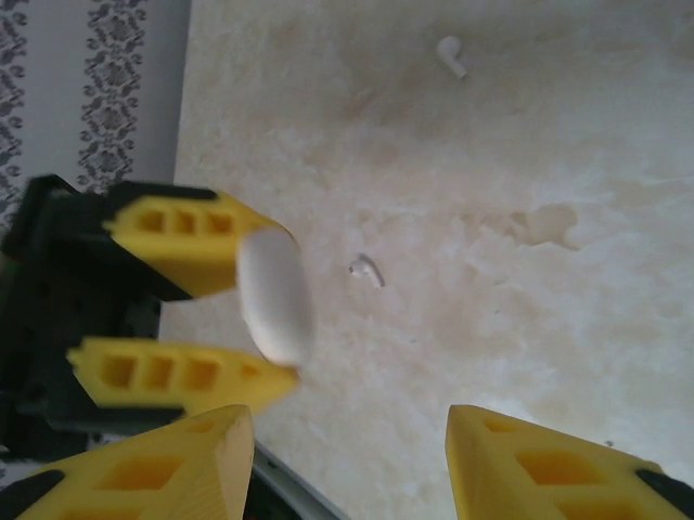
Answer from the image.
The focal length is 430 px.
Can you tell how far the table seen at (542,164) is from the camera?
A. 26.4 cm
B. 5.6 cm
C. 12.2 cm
A
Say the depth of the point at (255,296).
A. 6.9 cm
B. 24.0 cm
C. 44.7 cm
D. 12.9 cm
D
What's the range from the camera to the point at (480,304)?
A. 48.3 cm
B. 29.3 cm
B
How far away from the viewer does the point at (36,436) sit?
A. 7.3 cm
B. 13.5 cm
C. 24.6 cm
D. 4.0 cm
B
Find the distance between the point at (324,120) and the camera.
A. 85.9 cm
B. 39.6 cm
B
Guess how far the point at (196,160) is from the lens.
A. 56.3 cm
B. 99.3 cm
A
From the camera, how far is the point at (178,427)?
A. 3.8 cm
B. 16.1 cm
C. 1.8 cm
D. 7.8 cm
D
